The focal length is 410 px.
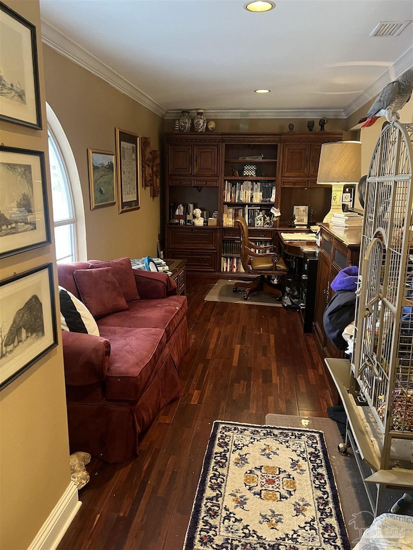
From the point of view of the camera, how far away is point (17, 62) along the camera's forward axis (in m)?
1.31

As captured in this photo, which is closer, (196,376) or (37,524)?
(37,524)

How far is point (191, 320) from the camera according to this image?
4.39 m

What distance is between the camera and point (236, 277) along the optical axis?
6.26 m

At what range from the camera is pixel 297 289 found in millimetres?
5039

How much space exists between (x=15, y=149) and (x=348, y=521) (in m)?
2.02

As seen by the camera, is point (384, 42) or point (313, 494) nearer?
point (313, 494)

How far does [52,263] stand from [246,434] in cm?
155

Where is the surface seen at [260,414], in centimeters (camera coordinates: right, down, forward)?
(35, 91, 265)

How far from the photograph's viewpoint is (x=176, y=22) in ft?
8.84

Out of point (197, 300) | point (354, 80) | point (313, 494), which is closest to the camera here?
point (313, 494)

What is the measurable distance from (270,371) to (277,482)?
4.13 feet

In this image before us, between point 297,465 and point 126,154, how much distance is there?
363 centimetres

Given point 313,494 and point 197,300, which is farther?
point 197,300

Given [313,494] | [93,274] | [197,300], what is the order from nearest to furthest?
[313,494], [93,274], [197,300]

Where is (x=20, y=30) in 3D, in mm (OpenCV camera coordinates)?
(-606, -799, 1326)

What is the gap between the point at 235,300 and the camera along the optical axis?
519 cm

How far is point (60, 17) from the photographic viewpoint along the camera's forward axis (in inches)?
104

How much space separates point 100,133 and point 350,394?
3.14m

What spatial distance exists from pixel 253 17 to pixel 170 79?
178cm

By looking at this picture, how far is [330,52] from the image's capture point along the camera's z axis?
3.26m

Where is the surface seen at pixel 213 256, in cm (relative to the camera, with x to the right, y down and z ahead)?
(11, -28, 626)

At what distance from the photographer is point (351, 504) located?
75.1 inches
